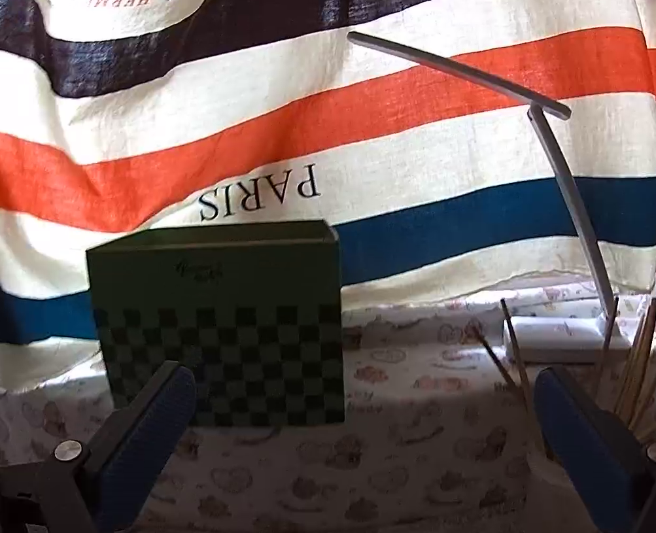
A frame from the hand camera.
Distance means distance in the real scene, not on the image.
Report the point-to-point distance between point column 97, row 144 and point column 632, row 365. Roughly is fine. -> 0.51 metres.
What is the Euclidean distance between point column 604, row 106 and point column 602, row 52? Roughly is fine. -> 0.05 metres.
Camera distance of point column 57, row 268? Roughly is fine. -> 0.29 metres.
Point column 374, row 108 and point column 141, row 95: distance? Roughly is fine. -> 0.23 metres.
